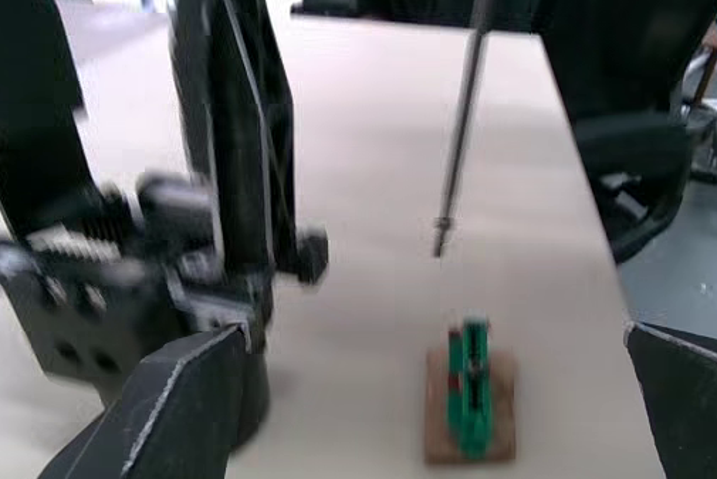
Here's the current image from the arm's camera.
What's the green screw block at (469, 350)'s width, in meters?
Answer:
About 0.013 m.
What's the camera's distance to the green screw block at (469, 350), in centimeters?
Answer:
Its depth is about 18.6 cm.
